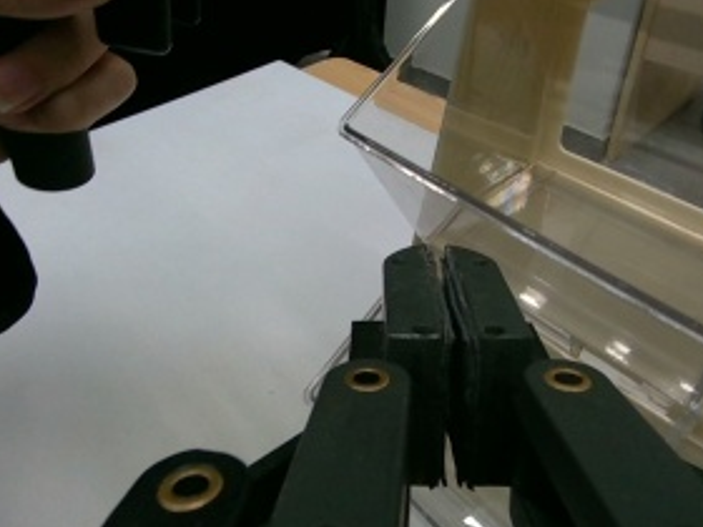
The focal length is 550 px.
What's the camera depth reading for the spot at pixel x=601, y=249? 25.4 centimeters
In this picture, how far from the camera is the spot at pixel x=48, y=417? 35.1 centimeters
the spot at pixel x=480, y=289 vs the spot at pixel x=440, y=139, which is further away the spot at pixel x=440, y=139
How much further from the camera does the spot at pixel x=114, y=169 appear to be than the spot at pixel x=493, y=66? 33.9 centimeters
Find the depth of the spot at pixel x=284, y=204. 49.8 centimeters
